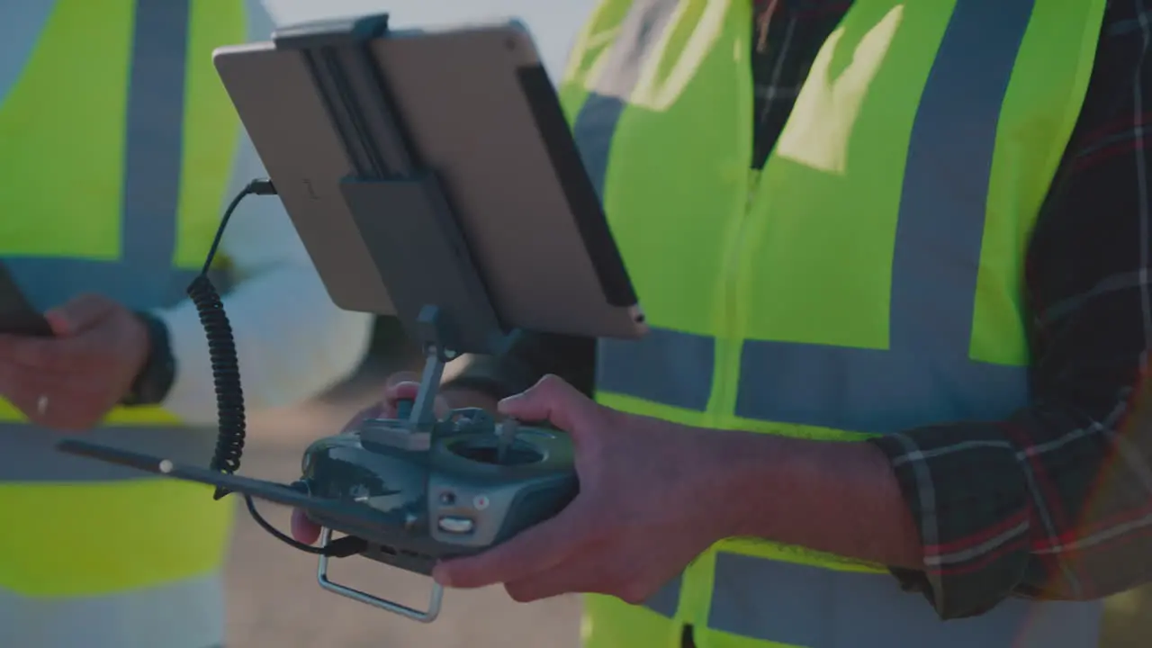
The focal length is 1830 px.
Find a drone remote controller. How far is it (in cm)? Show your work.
Pixel: (439, 309)
Endpoints: (365, 19), (416, 618)
Size in pixels = √((416 - 365)² + (618 - 19)²) = 601 px
Actual size ≈ 29.5 cm
Distance from the camera = focal length · actual size / size in pixels = 1830 · 29.5 / 601 = 89.8 cm
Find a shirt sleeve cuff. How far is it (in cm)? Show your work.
Pixel: (963, 513)
Endpoints: (947, 426), (982, 612)
Size in pixels = √((982 - 947)² + (612 - 426)²) = 189 px
Actual size ≈ 10.2 cm
Distance from the camera = focal length · actual size / size in pixels = 1830 · 10.2 / 189 = 98.8 cm
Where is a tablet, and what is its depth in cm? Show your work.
Pixel: (446, 138)
Endpoints: (221, 48), (643, 317)
Size in pixels = √((643 - 221)² + (317 - 48)²) = 500 px
Actual size ≈ 24.4 cm
Distance from the camera = focal length · actual size / size in pixels = 1830 · 24.4 / 500 = 89.3 cm
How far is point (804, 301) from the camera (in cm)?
108.5
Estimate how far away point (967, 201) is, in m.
1.041
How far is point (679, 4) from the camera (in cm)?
122.9
